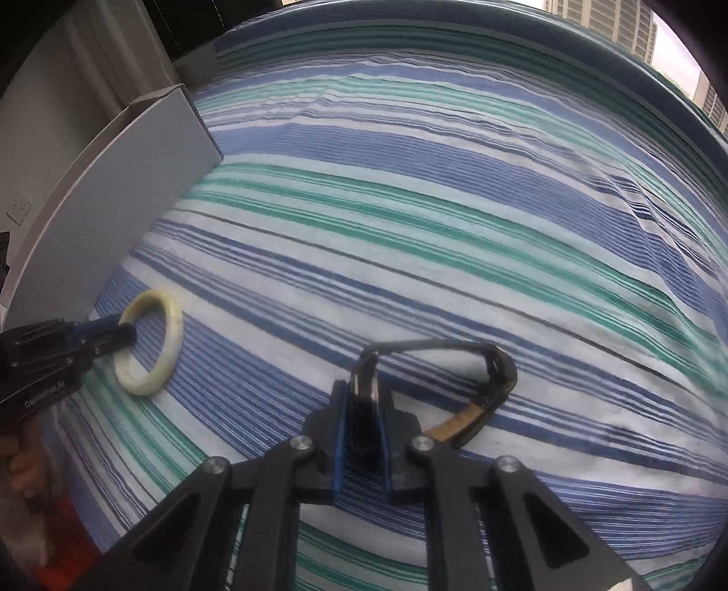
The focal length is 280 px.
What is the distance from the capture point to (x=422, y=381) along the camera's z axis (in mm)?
130

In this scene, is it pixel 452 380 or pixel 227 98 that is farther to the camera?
pixel 227 98

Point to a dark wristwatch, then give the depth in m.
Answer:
(495, 377), 0.122 m

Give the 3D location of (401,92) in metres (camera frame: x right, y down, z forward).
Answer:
(0.039, -0.241, 0.246)

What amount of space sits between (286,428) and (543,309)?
150 mm

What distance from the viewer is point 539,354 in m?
0.12

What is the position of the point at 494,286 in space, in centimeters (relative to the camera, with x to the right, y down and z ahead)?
(7.0, -1.2, 14.4)

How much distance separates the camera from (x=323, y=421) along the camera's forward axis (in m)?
0.09

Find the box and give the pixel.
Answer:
[136, 191]

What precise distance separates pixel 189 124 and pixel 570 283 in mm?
329

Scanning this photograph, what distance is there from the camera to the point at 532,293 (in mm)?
139

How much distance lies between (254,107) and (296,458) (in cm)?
40.0

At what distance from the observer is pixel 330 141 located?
0.711ft

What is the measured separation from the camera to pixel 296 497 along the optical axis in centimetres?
6.0

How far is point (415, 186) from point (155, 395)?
23.0 cm

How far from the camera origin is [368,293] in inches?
5.98

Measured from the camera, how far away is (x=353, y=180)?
19.1 centimetres

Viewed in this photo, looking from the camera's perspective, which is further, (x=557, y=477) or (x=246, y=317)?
(x=246, y=317)

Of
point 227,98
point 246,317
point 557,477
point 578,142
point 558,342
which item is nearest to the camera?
point 557,477
